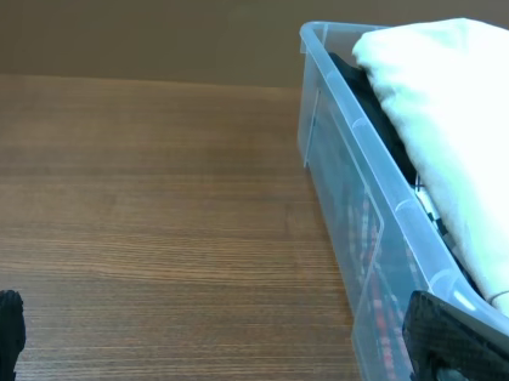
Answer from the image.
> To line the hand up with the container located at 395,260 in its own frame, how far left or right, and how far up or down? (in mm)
You'd move 97 mm to the right and 65 mm down.
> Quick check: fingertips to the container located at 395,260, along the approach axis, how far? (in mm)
Approximately 100 mm.
